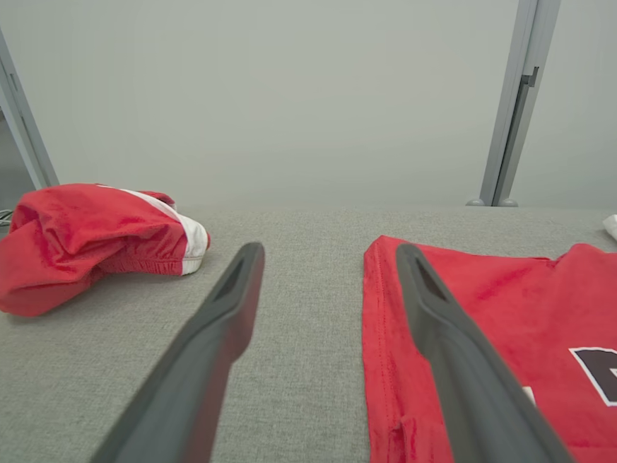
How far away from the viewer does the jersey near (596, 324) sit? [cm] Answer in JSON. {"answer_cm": 22.9}
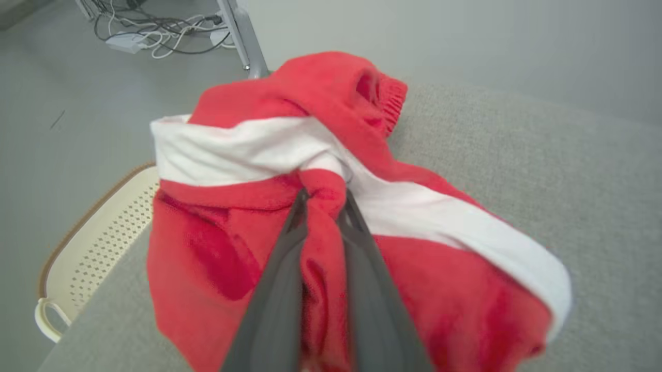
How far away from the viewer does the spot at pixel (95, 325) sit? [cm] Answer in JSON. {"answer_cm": 14.6}
